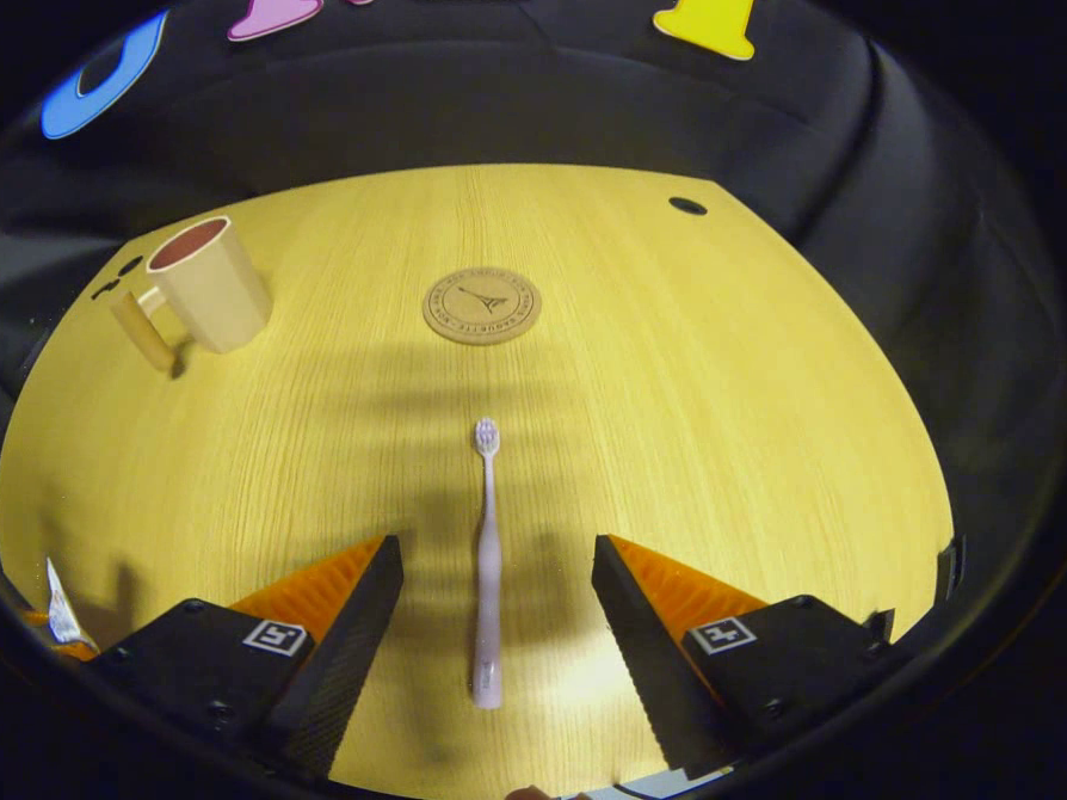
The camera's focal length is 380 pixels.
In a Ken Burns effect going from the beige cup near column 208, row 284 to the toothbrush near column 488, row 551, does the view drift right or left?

Right.

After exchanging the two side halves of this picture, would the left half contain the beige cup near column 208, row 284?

No.

